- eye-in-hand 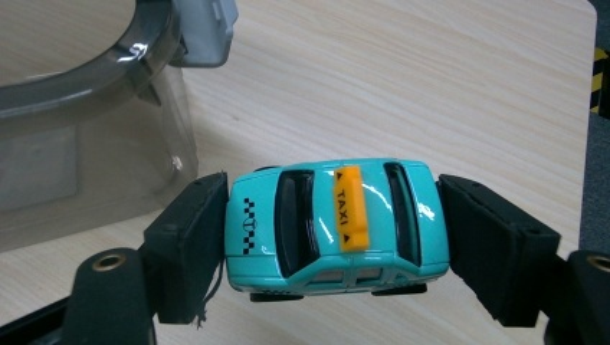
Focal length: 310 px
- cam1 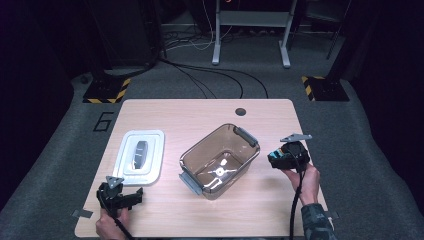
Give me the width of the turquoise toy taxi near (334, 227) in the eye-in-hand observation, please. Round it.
3 cm.
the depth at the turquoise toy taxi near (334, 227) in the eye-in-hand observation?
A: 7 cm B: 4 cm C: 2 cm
A: 7 cm
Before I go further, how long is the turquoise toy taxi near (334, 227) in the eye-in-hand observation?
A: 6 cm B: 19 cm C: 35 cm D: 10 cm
A: 6 cm
